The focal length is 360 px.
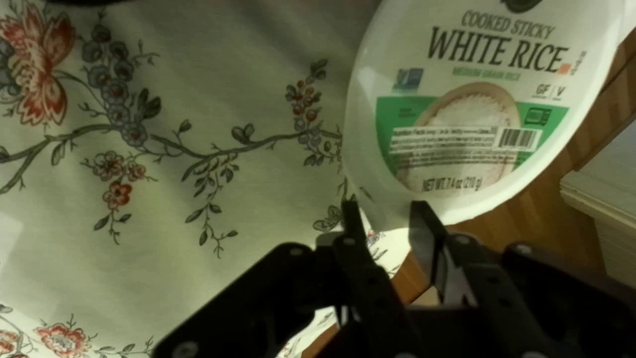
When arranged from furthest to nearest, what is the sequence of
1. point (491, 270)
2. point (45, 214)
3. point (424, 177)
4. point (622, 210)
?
point (622, 210), point (424, 177), point (45, 214), point (491, 270)

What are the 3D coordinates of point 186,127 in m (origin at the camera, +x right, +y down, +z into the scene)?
(-0.051, -0.020, 0.138)

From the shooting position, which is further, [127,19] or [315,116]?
[315,116]

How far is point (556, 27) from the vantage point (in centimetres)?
15.3

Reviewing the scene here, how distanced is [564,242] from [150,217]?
2.146m

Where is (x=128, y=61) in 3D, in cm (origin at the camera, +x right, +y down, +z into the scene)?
(-6.5, -4.1, 12.3)

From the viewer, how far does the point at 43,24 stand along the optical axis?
11.2 centimetres

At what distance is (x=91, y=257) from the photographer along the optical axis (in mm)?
141

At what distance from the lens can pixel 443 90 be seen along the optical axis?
150 mm

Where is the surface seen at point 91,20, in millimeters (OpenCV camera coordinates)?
(-73, -51, 116)

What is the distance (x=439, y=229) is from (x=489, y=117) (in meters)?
0.061

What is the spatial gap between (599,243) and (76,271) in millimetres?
2429

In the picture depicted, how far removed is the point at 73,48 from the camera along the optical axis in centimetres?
11.6

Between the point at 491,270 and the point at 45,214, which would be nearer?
the point at 491,270

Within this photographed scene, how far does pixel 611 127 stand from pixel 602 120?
9.1 cm

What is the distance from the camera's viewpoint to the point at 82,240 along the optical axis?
13.7cm

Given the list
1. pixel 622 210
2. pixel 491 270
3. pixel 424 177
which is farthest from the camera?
pixel 622 210

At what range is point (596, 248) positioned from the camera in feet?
6.477

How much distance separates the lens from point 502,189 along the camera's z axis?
186 millimetres

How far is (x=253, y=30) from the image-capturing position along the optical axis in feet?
0.434

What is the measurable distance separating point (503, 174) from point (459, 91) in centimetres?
5.6

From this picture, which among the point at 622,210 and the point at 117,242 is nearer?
the point at 117,242

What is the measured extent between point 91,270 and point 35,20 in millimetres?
89
